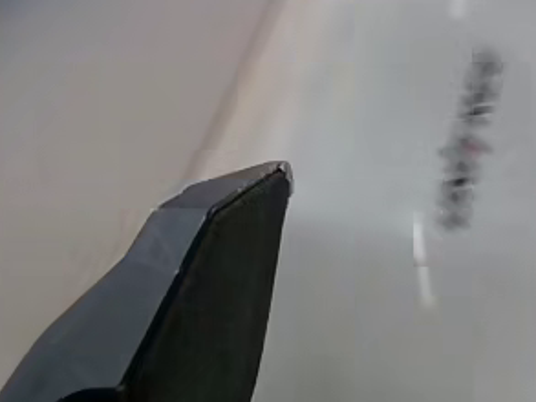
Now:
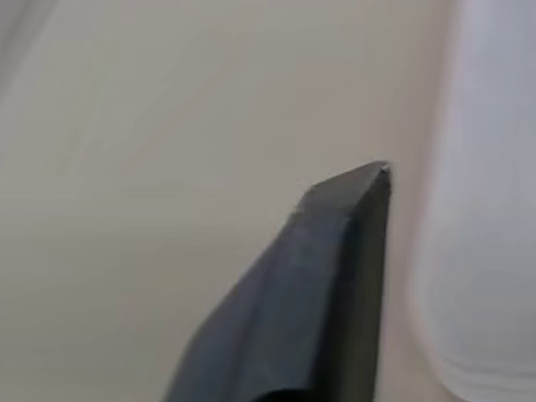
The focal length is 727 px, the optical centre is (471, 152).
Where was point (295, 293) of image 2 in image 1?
on the gripper
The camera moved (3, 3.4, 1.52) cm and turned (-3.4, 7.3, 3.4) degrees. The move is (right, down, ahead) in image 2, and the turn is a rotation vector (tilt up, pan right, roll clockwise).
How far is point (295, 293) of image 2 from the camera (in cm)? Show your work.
In image 1: it moves with the camera, so can't triangulate
Depth: about 6.7 cm
